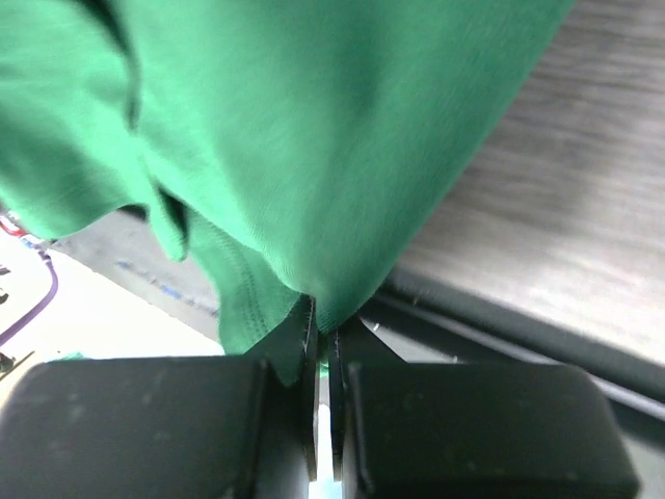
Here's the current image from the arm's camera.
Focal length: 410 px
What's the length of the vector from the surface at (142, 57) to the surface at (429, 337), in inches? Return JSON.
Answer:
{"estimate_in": 5.3}
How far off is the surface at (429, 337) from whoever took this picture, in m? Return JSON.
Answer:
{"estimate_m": 0.154}
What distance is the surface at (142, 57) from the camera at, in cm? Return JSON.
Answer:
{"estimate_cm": 11.8}
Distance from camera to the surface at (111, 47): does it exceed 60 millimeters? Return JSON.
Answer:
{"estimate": true}
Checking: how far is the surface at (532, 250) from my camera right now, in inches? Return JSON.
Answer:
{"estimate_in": 3.9}
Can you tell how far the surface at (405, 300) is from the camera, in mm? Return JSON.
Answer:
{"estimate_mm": 164}
